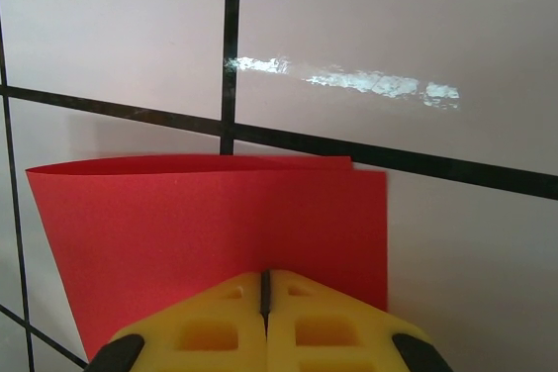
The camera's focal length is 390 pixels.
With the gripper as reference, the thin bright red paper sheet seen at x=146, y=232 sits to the left.
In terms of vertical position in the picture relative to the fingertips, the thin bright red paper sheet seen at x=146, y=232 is further up.
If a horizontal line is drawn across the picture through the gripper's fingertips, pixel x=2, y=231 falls above it.
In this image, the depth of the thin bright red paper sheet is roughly 106 mm.
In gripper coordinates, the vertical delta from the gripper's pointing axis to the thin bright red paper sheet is 5 mm up.
